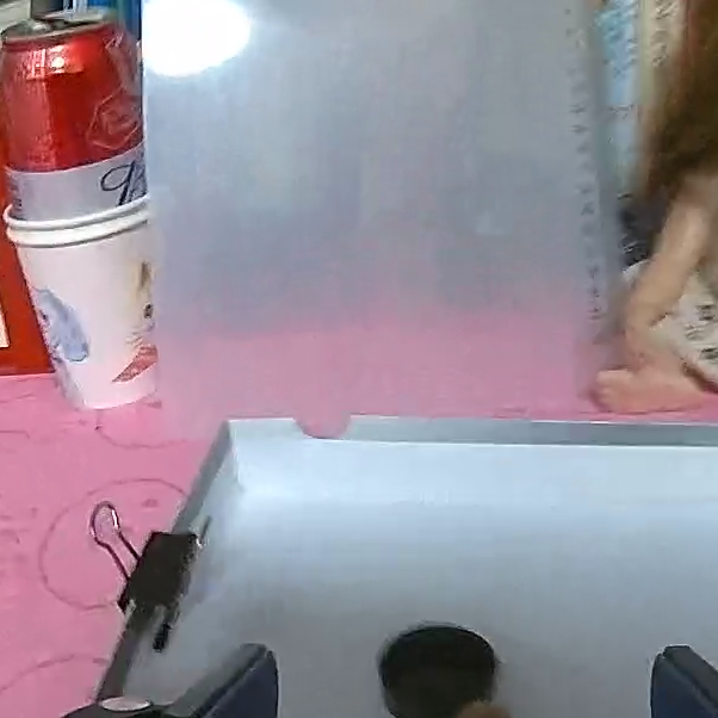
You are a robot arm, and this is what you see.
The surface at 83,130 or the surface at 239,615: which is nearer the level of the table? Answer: surface at 239,615
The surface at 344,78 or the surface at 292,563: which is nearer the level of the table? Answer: surface at 292,563
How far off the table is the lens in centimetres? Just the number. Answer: 19.2
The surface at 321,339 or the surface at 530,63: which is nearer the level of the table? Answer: surface at 321,339
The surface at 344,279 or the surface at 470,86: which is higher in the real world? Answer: surface at 470,86
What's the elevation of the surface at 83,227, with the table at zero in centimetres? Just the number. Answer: 8.9
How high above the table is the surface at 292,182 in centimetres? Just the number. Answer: 9.1
